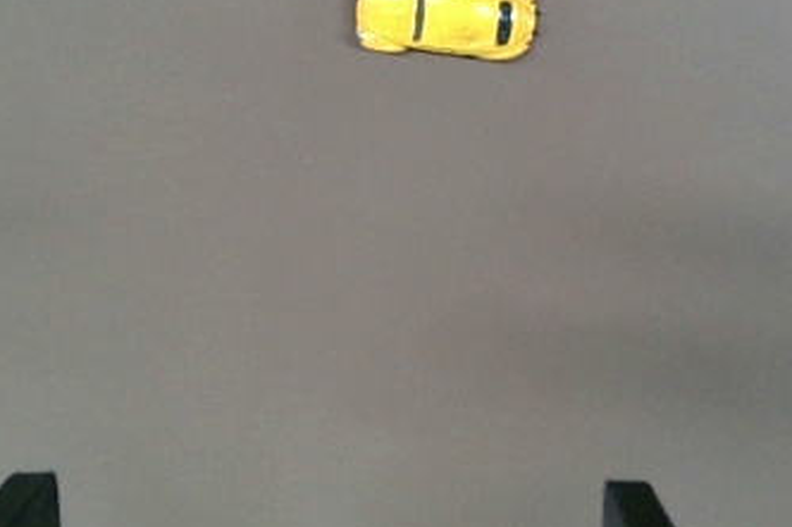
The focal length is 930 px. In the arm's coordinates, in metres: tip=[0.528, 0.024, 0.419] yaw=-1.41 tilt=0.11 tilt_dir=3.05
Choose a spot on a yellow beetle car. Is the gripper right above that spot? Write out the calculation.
Yellow beetle car: at (480, 17)
Going straight down, the gripper lands at: (394, 109)
Offset right in the image: about 0.051 m
Offset up in the image: about 0.059 m
Image right, in the arm's axes = (cos(yaw), sin(yaw)) = (cos(-1.41), sin(-1.41)) = (0.160, -0.987)
Image up, in the arm's axes = (-sin(yaw), cos(yaw)) = (0.987, 0.160)
Move = offset right * image right + offset up * image up = 0.051 * (0.160, -0.987) + 0.059 * (0.987, 0.160) = (0.066, -0.041) m
Goal = tip + move = (0.528, 0.024) + (0.066, -0.041) = (0.594, -0.017) m
Length of the move = sqrt(0.066^2 + (-0.041)^2) = 0.078 m
Lined up (within 0.02 m)? 0.078 >= 0.02, so no
